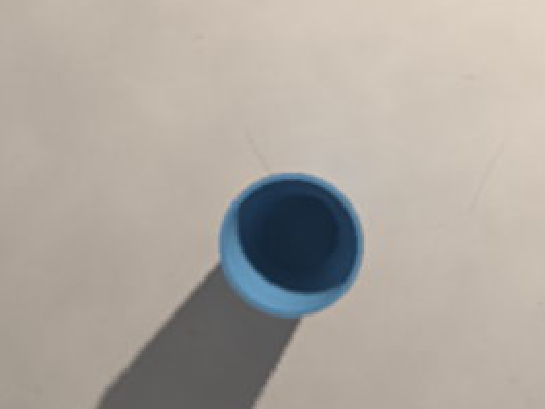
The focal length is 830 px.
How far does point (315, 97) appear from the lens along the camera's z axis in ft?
1.570

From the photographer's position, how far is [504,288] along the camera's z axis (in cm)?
47.3

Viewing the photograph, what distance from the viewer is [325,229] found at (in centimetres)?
47.7

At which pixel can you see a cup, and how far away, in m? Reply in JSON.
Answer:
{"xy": [291, 245], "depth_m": 0.480}

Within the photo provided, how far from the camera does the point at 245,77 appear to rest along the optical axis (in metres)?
0.482

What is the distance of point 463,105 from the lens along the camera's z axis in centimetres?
47.0

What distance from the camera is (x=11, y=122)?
497mm
